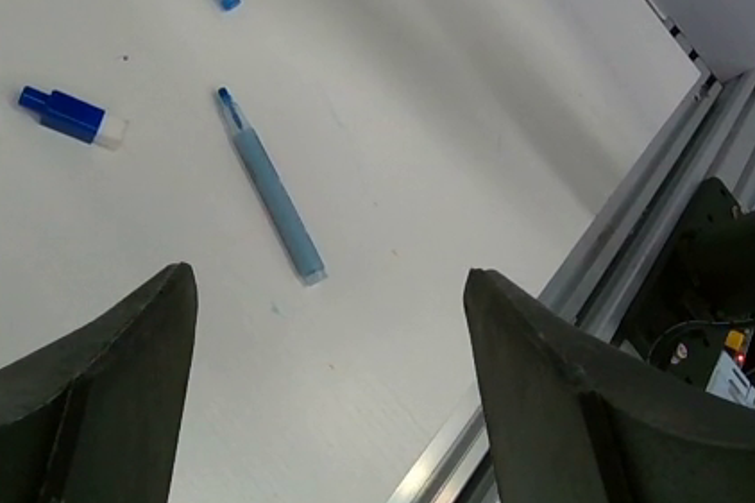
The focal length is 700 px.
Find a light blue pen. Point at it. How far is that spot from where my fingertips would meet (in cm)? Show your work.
Where the fingertips would meet: at (339, 290), depth ≈ 14.9 cm
Light blue pen: at (287, 221), depth ≈ 32.8 cm
Ahead = object depth - fingertip depth = 32.8 - 14.9 = 17.9 cm
Right of the fingertips ≈ -2.7 cm
Down from the fingertips ≈ -0.9 cm
Total distance = √(ahead² + right² + down²) = √(17.9² + (-2.7)² + (-0.9)²) = 18.1 cm
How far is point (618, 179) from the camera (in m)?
0.499
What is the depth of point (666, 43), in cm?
62.1
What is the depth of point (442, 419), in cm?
33.9
